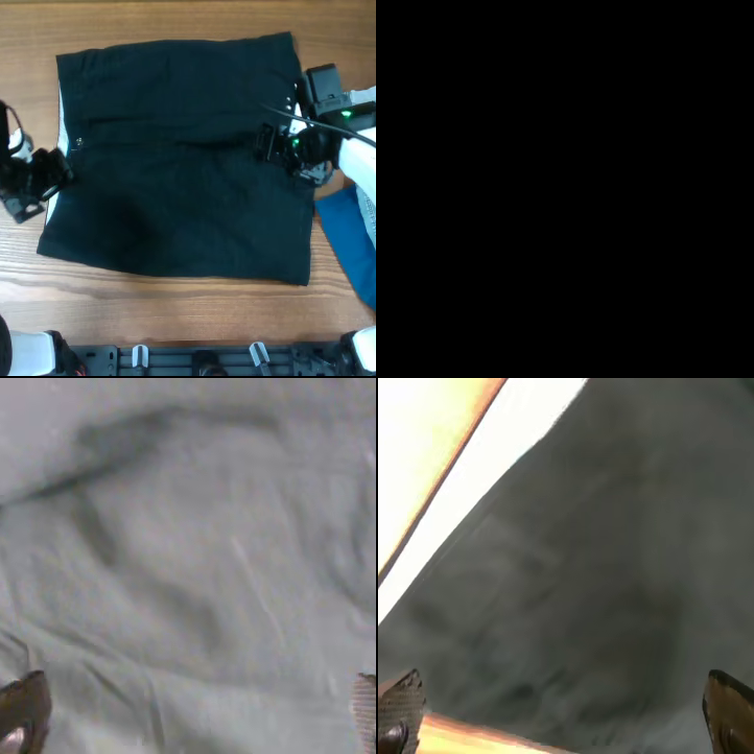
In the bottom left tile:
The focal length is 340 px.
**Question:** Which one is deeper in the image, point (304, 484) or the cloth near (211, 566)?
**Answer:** It would be the cloth near (211, 566).

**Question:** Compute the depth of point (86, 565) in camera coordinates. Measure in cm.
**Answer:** It's about 22.6 cm away.

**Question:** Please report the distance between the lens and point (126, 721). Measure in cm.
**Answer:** Close to 26.1 cm.

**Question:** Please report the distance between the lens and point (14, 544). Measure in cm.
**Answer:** Somewhere near 24.3 cm.

